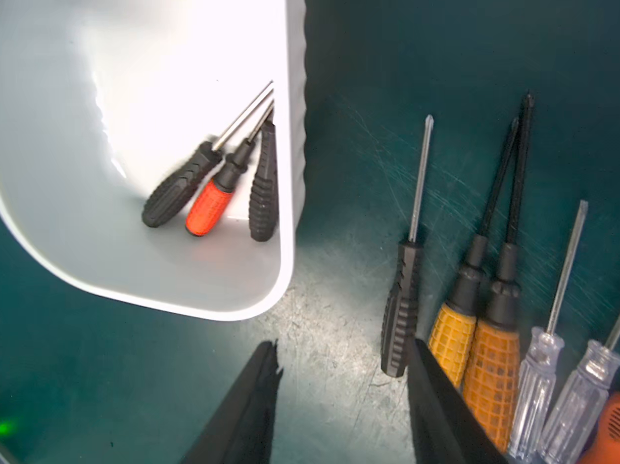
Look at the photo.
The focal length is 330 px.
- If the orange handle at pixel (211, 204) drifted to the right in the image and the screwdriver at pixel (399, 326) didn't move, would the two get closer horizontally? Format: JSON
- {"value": "yes"}
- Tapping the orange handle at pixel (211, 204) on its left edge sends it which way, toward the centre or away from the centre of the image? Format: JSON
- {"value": "toward the centre"}
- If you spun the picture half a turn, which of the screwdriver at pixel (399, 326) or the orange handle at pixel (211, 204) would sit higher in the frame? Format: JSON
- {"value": "the screwdriver"}
